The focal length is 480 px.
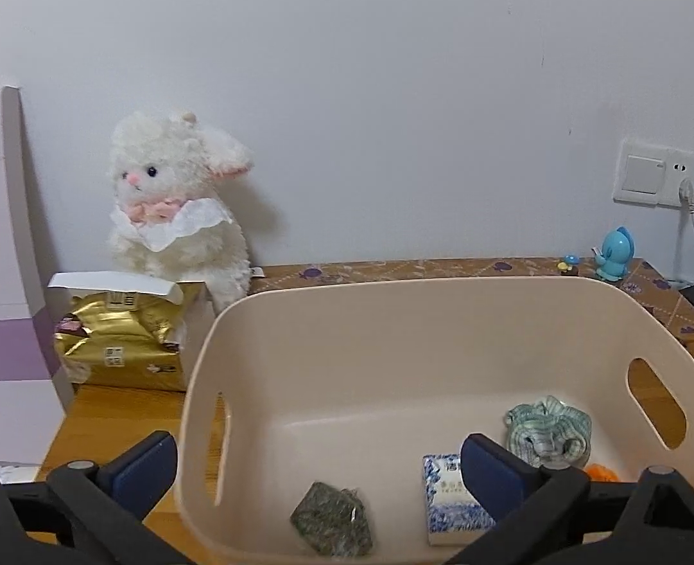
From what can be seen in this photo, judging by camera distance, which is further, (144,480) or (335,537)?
(335,537)

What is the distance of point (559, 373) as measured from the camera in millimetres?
363

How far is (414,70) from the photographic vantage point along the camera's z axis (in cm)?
50.9

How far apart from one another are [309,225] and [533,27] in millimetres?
375

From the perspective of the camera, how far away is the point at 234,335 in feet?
0.995

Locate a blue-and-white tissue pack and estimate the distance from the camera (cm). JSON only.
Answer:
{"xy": [448, 508], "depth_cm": 26.7}

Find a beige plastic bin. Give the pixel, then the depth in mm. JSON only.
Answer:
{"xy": [448, 302], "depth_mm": 333}

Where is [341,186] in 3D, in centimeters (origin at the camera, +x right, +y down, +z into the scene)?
(-0.6, -11.6, 57.2)

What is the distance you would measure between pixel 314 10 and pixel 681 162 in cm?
55.0

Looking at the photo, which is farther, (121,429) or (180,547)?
(121,429)

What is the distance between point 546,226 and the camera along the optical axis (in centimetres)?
61.3

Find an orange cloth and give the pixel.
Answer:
[602, 472]

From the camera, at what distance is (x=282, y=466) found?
0.326 m

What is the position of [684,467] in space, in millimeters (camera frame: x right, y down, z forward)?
(211, 108, 225)

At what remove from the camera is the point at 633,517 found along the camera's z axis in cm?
6.7

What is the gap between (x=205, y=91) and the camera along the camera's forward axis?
501 mm

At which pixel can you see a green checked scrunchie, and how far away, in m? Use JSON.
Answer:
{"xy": [548, 427], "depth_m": 0.290}

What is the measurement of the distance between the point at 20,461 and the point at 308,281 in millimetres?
534

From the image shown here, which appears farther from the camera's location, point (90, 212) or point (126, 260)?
point (90, 212)

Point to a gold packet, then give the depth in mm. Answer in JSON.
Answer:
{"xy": [120, 340], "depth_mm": 390}

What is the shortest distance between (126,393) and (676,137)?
77.2 centimetres

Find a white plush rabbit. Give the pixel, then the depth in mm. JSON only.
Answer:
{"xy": [176, 206], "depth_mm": 451}

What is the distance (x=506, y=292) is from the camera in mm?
334
